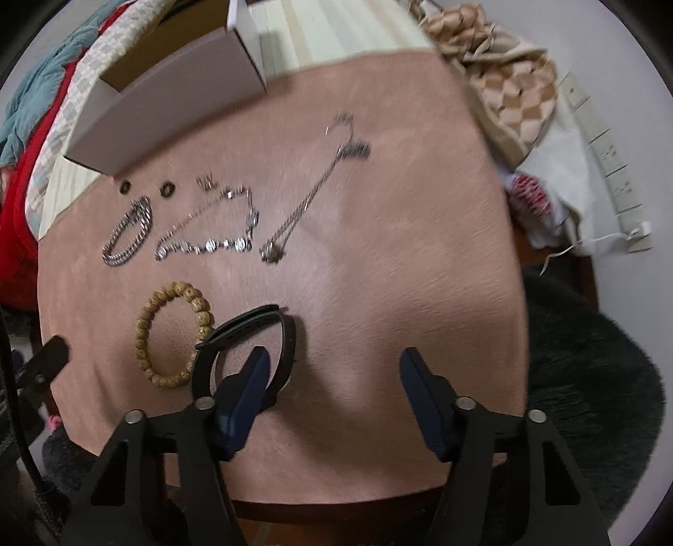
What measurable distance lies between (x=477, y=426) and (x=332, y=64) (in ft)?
0.783

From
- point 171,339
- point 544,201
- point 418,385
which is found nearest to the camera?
point 418,385

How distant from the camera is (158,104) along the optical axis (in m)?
0.123

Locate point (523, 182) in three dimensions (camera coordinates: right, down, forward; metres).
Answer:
(0.387, -0.211, 0.397)

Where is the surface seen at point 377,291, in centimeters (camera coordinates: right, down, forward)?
(2.3, 0.4, 13.9)

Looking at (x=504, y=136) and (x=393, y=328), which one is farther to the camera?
(x=504, y=136)

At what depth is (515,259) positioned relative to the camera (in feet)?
0.435

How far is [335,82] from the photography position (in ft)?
0.488

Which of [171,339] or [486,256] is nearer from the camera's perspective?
[486,256]

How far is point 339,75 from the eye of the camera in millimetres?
149

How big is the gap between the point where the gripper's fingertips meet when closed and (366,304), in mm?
32

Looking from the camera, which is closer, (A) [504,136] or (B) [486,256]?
(B) [486,256]

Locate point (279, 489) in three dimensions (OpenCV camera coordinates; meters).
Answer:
(-0.040, 0.145, 0.138)

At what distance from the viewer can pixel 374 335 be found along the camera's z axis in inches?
5.44

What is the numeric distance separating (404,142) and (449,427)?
15.4cm

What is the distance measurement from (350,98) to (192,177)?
0.416 feet

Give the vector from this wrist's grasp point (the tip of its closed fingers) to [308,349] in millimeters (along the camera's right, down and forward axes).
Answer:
(-16, 0, 12)

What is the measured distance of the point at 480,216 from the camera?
13.4 cm

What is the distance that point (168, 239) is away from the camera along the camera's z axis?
157mm

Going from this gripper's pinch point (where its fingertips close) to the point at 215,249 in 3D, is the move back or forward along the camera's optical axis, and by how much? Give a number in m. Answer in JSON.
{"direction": "forward", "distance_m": 0.022}

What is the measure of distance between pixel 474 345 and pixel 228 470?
0.189m

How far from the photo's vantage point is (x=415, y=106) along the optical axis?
14.1 cm

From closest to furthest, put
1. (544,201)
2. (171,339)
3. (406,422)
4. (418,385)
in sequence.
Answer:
(418,385), (406,422), (171,339), (544,201)

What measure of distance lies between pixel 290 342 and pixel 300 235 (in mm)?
60

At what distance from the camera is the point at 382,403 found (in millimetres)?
135

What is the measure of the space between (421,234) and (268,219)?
89mm

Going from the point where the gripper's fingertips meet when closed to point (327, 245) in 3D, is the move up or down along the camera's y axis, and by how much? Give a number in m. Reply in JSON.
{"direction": "up", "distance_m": 0.058}
